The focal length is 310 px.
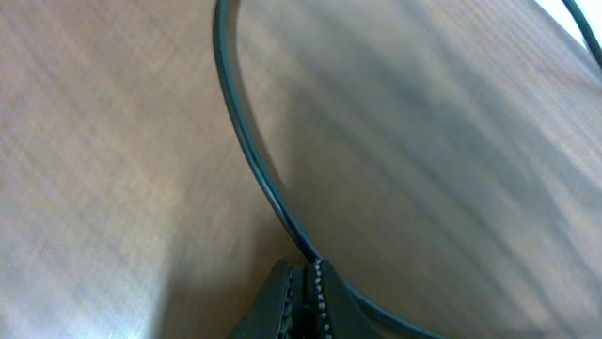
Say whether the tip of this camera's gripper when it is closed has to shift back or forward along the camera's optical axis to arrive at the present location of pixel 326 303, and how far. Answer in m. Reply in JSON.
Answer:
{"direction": "back", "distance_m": 0.027}

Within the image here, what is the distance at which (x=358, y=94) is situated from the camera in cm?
12.8

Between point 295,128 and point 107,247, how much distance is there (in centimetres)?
7.2

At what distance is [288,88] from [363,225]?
6.0 centimetres

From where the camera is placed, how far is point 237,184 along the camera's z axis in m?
0.10

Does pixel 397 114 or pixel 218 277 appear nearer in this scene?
pixel 218 277

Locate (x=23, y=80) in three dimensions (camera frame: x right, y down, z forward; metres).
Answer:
(-0.090, -0.029, 0.097)

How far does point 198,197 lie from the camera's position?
0.10 m

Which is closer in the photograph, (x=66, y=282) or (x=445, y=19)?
(x=66, y=282)

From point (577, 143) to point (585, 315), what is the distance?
81 mm

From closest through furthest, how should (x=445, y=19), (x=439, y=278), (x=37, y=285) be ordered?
(x=37, y=285) → (x=439, y=278) → (x=445, y=19)

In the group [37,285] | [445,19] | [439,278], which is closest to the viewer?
[37,285]

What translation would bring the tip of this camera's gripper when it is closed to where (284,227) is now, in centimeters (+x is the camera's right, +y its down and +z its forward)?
(-0.5, -1.4, 0.9)

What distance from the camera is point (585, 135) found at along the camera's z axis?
15.5 centimetres

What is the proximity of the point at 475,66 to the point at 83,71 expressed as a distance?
16.7 cm

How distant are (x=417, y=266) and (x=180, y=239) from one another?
8.3 centimetres

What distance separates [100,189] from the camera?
0.09 meters

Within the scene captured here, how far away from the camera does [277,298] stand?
7.0 centimetres

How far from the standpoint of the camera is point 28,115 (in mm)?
95

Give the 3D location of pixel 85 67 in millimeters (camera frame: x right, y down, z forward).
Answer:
(-74, -35, 103)

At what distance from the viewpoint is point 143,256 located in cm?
9.2

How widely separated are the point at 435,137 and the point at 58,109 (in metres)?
0.14

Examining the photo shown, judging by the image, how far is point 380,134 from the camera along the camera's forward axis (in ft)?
0.41

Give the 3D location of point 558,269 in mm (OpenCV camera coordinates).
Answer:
(107, 42, 127)

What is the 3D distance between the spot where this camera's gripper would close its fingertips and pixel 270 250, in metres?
0.01

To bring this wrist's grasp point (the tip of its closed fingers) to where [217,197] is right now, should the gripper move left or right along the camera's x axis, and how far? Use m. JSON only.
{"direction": "left", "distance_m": 0.028}
